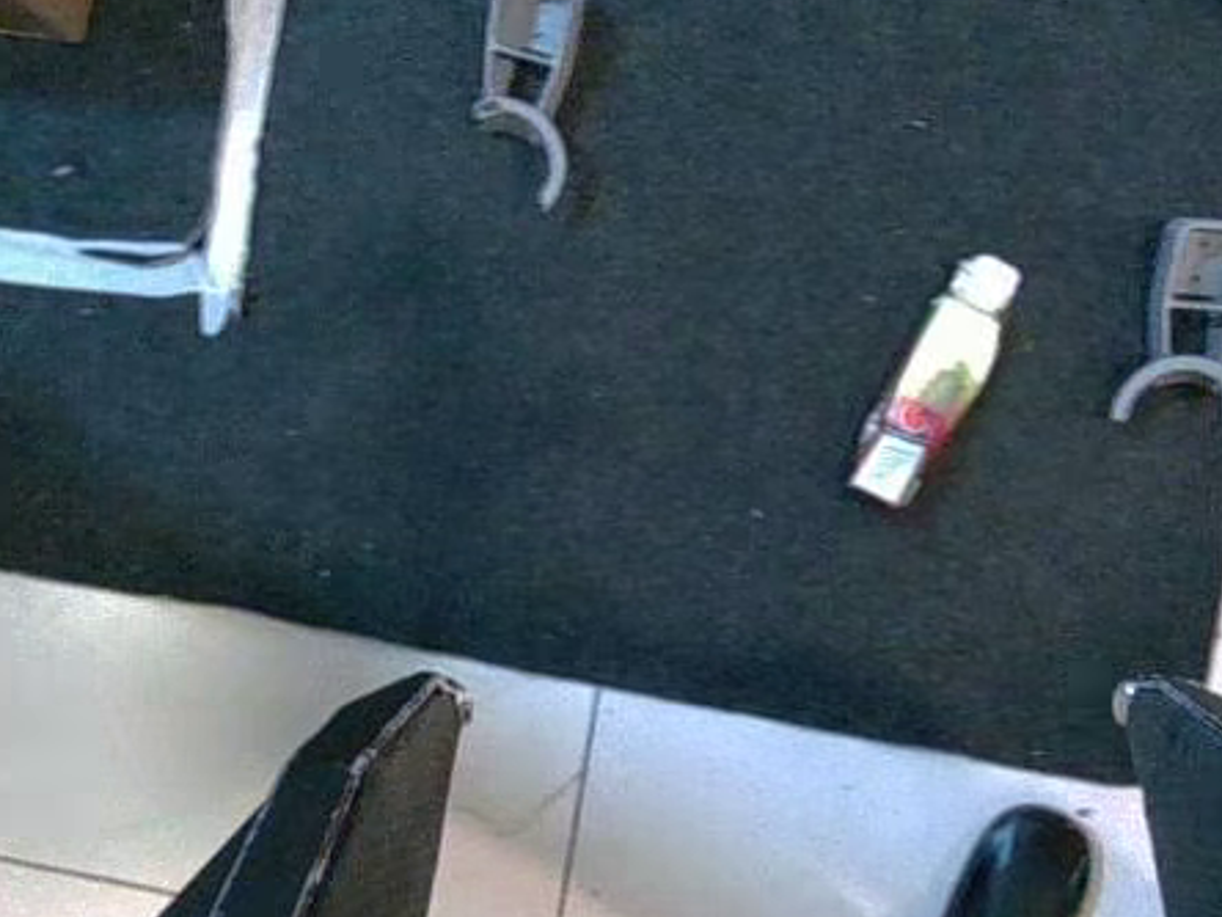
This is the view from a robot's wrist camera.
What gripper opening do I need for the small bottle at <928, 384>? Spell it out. Five centimetres.
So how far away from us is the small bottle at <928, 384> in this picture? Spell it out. Sixty-four centimetres.
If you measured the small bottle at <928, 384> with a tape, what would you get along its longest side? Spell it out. Sixteen centimetres.
